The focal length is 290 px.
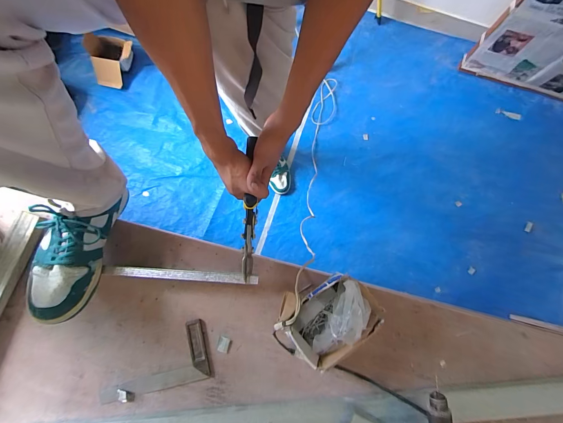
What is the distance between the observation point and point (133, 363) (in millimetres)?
531

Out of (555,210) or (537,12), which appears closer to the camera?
(537,12)

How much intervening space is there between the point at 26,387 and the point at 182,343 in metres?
0.291

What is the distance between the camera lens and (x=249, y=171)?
436 millimetres

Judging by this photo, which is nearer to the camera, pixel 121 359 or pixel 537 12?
pixel 121 359

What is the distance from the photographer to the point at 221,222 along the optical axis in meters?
1.289

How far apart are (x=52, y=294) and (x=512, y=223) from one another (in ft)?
5.167

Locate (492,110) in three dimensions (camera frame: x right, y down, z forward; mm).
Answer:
(1017, -486, 1384)

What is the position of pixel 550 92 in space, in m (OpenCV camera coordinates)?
(1.227, -0.541, 1.312)

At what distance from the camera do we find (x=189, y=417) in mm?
503

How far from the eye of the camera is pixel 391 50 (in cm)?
143.4

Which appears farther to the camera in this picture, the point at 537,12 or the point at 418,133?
the point at 418,133

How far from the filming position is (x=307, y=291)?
54.0cm

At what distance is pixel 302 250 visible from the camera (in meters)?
1.246

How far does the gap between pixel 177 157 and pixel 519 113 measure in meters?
1.621

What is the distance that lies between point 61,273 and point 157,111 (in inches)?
43.36

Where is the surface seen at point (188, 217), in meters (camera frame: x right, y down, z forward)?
(-0.421, 0.027, 1.297)

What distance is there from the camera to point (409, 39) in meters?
1.440

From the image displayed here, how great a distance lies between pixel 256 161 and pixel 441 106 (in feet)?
4.431

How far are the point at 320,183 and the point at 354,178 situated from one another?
15.1 centimetres

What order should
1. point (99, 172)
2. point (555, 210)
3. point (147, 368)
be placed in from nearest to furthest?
1. point (99, 172)
2. point (147, 368)
3. point (555, 210)

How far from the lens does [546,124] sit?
1.330 meters

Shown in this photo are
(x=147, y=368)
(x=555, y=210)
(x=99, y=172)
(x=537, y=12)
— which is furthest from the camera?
(x=555, y=210)
